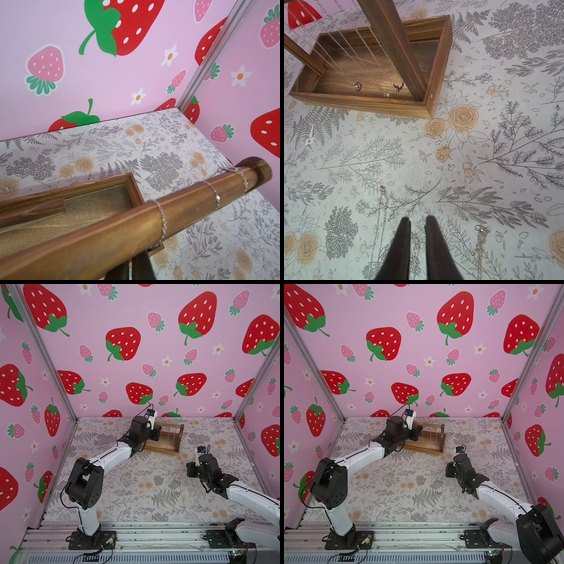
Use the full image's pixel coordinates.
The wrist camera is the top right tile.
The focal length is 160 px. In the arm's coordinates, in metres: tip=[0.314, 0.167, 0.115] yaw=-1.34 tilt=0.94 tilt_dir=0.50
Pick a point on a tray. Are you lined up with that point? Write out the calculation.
Tray: at (364, 105)
Going straight down, the gripper lands at: (443, 222)
Gap right in the picture ≈ -0.109 m
Gap up in the picture ≈ 0.151 m
Picture right, in the arm's axes = (cos(yaw), sin(yaw)) = (cos(-1.34), sin(-1.34)) = (0.229, -0.973)
Picture up, in the arm's axes = (-sin(yaw), cos(yaw)) = (0.973, 0.229)
Move = gap right × picture right + gap up × picture up = -0.109 × (0.229, -0.973) + 0.151 × (0.973, 0.229) = (0.122, 0.141) m
Goal = tip + move = (0.314, 0.167) + (0.122, 0.141) = (0.436, 0.308) m
Length of the move = √(0.122² + 0.141²) = 0.186 m
Lined up (within 0.02 m)? 0.186 ≥ 0.02, so no
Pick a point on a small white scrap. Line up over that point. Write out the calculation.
Small white scrap: at (309, 140)
Going straight down, the gripper lands at: (443, 222)
Gap right in the picture ≈ -0.260 m
Gap up in the picture ≈ 0.129 m
Picture right, in the arm's axes = (cos(yaw), sin(yaw)) = (cos(-1.34), sin(-1.34)) = (0.229, -0.973)
Picture up, in the arm's axes = (-sin(yaw), cos(yaw)) = (0.973, 0.229)
Move = gap right × picture right + gap up × picture up = -0.260 × (0.229, -0.973) + 0.129 × (0.973, 0.229) = (0.066, 0.283) m
Goal = tip + move = (0.314, 0.167) + (0.066, 0.283) = (0.380, 0.450) m
Length of the move = √(0.066² + 0.283²) = 0.291 m
Already lined up (within 0.02 m)? 0.291 ≥ 0.02, so no
